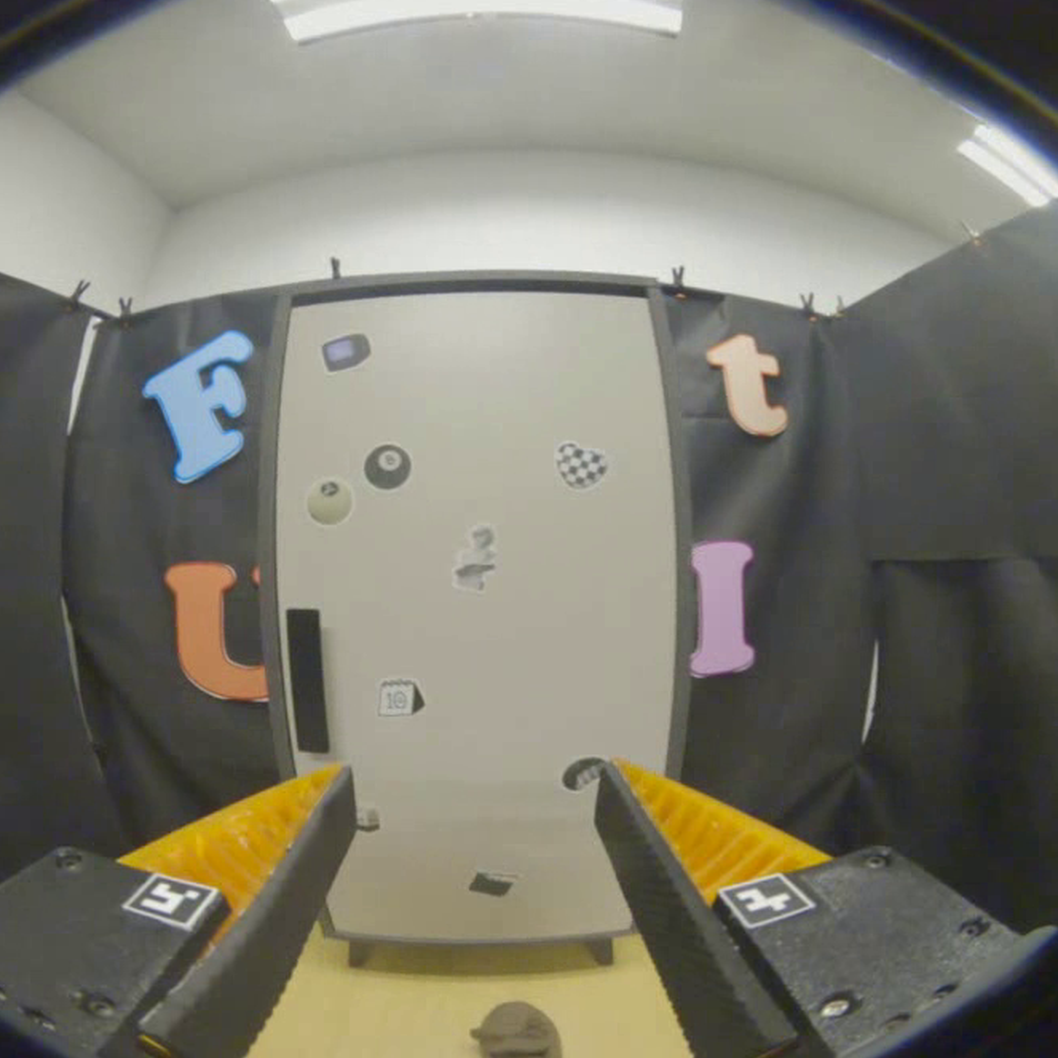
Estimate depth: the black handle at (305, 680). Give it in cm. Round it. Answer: About 44 cm.
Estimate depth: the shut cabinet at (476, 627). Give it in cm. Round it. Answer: About 45 cm.
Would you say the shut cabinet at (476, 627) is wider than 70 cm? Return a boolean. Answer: False
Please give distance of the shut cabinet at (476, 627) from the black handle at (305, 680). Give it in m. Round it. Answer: About 0.16 m.
